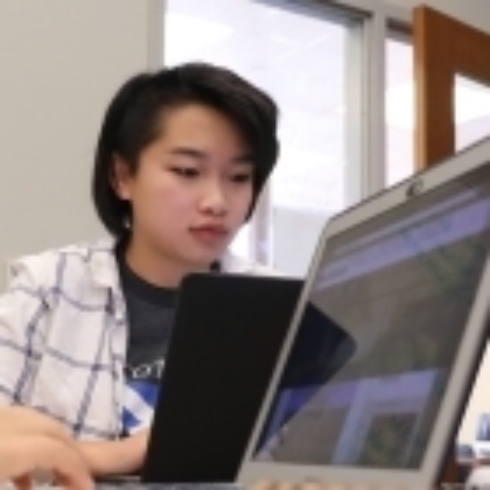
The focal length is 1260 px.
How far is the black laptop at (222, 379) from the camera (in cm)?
102.2
